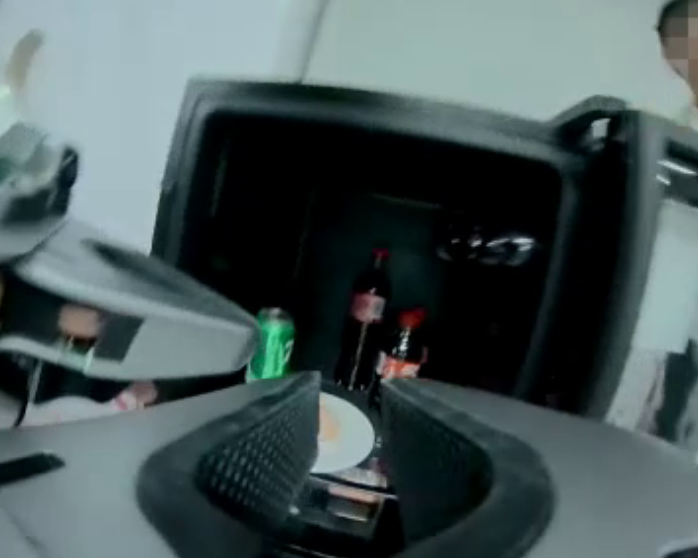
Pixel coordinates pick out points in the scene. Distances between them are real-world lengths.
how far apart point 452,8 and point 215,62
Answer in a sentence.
Taking depth into account, point 452,8 and point 215,62 are 82.9 cm apart.
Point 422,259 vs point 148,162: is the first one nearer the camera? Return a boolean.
True
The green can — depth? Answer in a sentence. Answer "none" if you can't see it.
The green can lies at roughly 42.9 cm from the camera.
